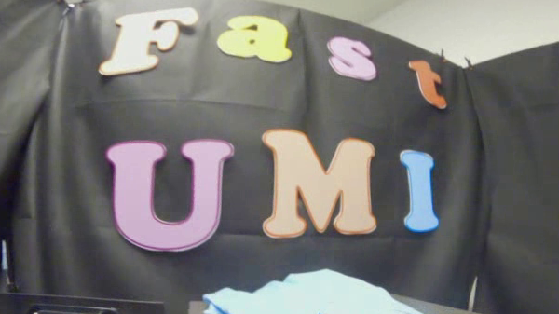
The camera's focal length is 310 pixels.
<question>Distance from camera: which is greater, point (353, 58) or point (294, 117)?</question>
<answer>Point (353, 58)</answer>
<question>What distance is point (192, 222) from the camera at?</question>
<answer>68.8 centimeters</answer>
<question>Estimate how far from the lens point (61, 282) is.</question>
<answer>54.8 centimeters</answer>
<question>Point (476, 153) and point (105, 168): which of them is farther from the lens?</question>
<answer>Point (476, 153)</answer>
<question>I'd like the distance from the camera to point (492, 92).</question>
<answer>106.8 centimeters</answer>
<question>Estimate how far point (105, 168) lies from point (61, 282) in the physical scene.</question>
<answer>34.6 centimeters</answer>
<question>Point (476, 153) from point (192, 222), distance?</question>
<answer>105.9 centimeters</answer>
